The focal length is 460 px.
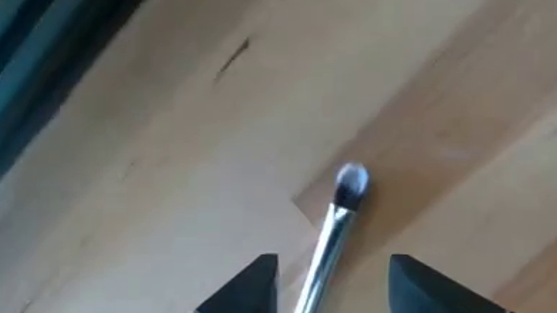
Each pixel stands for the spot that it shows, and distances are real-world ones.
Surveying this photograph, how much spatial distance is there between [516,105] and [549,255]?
0.04 metres

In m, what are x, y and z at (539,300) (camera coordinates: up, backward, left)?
(-0.037, -0.112, -0.066)

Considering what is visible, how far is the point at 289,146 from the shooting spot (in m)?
0.13

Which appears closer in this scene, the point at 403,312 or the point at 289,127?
the point at 403,312

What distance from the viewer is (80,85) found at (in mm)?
144

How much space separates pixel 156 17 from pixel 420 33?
72 mm

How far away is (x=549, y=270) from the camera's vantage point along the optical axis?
11.1 centimetres

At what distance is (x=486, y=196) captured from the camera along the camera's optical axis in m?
0.11

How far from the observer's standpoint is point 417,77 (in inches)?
4.61

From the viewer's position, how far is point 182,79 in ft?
0.44

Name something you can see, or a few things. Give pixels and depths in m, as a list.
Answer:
- black frame rail (46,63): 0.141 m

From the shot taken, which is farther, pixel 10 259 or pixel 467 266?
pixel 10 259

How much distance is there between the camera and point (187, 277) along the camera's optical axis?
0.456 feet

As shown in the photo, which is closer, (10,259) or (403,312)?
(403,312)

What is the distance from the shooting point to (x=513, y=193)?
0.369 feet

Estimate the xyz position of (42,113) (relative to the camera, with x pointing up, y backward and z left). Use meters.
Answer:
(0.013, -0.147, 0.073)

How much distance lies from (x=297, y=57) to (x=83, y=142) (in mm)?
71
